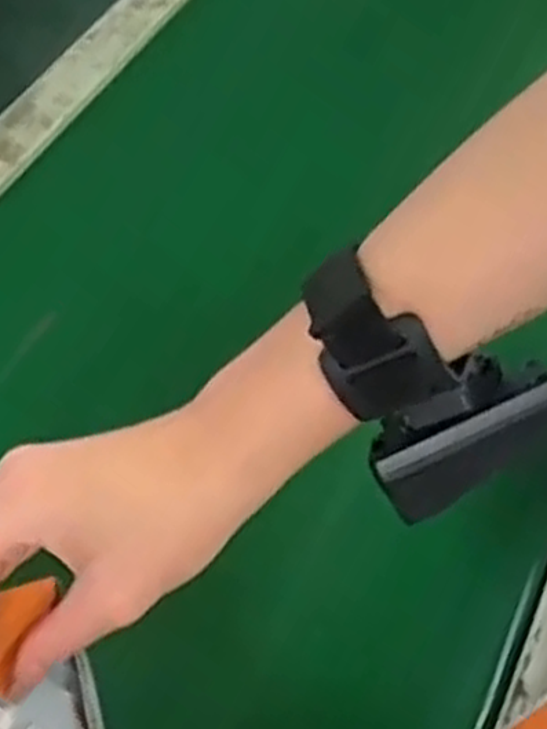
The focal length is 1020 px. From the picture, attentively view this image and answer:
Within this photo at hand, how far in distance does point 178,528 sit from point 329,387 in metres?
0.070

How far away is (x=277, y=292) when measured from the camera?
1.398 meters

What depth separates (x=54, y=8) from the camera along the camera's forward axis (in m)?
0.801

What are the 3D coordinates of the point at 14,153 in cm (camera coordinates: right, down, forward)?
(-17.6, -14.3, 68.2)

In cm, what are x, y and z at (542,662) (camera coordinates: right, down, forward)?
(12.6, 13.9, 49.6)

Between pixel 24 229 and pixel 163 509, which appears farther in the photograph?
pixel 24 229

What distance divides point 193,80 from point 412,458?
0.929m

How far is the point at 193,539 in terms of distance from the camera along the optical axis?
13.54 inches

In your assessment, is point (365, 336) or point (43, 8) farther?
point (43, 8)

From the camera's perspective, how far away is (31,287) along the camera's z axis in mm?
1175

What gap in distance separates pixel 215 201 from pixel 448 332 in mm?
1009

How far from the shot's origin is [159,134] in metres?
1.171

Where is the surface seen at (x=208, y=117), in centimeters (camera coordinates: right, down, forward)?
(-7.9, -30.2, 123.0)

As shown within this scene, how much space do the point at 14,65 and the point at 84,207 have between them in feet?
1.212

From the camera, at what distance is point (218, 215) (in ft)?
4.307

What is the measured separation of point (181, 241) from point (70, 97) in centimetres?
56.8

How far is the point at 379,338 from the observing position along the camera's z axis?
12.34 inches

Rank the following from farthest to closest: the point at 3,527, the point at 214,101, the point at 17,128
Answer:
the point at 214,101, the point at 17,128, the point at 3,527

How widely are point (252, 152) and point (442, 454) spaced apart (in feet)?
3.228

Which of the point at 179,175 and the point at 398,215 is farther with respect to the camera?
the point at 179,175

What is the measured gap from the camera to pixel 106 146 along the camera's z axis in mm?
1117

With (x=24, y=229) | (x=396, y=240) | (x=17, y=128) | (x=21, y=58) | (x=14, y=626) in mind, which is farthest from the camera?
(x=24, y=229)

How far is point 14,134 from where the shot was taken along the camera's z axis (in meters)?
0.695
